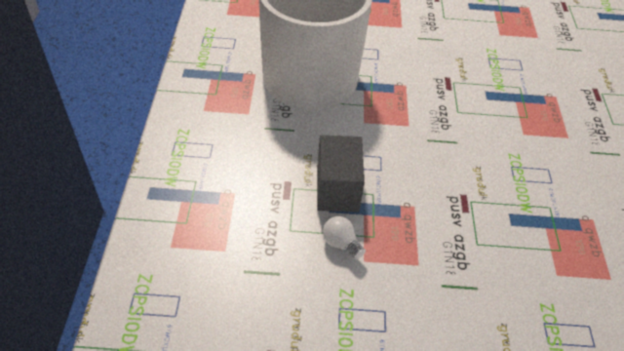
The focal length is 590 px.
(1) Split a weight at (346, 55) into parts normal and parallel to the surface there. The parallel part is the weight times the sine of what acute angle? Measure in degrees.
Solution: 89
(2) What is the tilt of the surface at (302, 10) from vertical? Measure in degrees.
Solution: 1
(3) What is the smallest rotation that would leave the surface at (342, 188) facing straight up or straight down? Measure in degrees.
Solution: 90
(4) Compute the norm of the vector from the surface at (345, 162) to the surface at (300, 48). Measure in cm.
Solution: 11
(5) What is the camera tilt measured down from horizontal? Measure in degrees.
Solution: 51
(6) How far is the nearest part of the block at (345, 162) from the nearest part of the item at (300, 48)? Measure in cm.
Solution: 7
